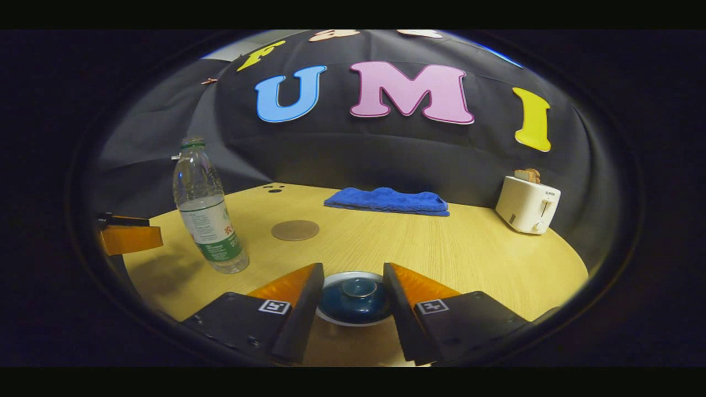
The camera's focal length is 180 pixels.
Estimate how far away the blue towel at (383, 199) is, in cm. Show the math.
True span ≈ 33.0 cm
Opposite edges: (332, 195), (447, 204)
Span in the image = sqrt((447 - 332)^2 + (204 - 195)^2) = 115 px
Depth = focal length * true span / span in the image = 180 * 33.0 / 115 = 51.7 cm
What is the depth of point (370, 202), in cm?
46.6
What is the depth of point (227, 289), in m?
0.152
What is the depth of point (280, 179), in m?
0.684
